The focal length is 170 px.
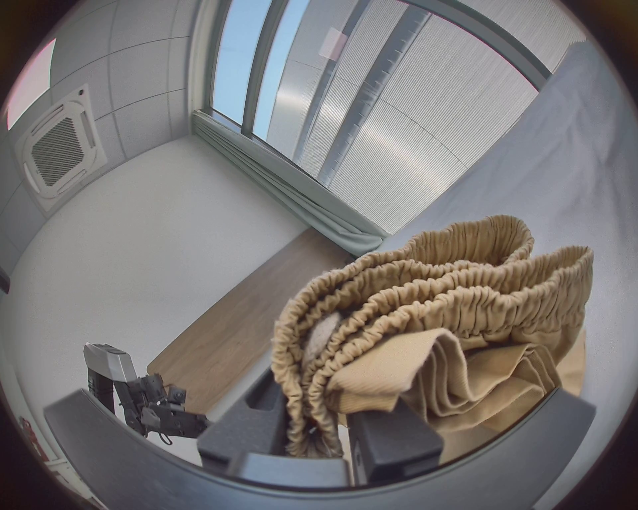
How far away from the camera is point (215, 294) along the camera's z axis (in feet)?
3.045

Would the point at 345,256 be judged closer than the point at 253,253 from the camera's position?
No

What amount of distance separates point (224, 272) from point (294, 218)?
0.718 metres

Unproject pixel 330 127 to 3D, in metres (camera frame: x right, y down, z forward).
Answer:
(0.081, -0.819, 0.948)

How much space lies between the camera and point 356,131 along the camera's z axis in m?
0.881

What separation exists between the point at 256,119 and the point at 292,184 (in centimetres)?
81.3

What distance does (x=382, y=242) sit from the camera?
3.589ft

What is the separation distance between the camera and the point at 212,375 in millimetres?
681

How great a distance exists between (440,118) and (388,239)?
2.455 ft

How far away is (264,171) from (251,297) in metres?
0.992

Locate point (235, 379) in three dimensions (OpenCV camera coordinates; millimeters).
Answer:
(-423, 633, 707)

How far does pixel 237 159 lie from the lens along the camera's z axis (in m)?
1.401

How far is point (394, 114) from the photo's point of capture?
2.326ft

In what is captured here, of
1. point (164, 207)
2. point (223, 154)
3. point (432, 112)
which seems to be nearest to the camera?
point (432, 112)

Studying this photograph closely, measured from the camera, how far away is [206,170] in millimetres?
1382

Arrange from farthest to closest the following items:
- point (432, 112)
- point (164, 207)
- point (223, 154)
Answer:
point (223, 154), point (164, 207), point (432, 112)

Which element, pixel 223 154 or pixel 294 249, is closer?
pixel 294 249

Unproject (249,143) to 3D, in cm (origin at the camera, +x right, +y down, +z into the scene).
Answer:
(-58.4, -94.1, 124.3)

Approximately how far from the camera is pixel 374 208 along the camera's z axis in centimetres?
109.9

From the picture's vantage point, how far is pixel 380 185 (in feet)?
3.227

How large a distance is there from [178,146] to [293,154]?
58.93 inches

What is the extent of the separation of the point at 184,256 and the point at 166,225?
1.078 ft

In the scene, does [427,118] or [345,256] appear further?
[345,256]
